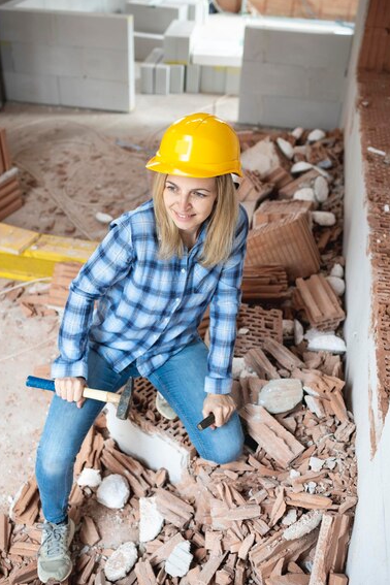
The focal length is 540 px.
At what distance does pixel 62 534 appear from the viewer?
2.46 meters

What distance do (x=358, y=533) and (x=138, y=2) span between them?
979 cm

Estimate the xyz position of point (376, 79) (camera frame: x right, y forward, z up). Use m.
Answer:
(1.79, 5.37, 2.10)

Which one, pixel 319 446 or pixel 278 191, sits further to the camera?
pixel 278 191

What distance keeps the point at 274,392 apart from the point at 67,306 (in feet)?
3.68

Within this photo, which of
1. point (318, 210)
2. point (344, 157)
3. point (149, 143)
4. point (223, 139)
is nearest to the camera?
point (223, 139)

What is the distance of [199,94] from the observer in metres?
8.45

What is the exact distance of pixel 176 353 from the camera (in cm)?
262

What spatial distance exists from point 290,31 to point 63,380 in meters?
5.84

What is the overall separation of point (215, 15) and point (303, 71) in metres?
5.94

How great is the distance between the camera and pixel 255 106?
7201 millimetres

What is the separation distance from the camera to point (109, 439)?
3.06 meters

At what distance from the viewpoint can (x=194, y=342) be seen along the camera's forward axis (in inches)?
107

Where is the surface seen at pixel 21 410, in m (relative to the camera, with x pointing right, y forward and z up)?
(-1.06, 3.31, -0.72)

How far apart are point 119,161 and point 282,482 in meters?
4.80

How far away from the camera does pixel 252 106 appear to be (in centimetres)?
721

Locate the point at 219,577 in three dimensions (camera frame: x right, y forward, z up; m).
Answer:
(0.10, 2.25, -1.17)

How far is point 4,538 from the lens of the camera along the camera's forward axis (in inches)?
102

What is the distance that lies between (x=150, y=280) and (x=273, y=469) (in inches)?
41.4

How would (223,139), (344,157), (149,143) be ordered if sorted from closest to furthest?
1. (223,139)
2. (344,157)
3. (149,143)

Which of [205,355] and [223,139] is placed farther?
[205,355]

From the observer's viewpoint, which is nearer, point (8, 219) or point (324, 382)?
point (324, 382)

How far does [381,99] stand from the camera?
4906mm
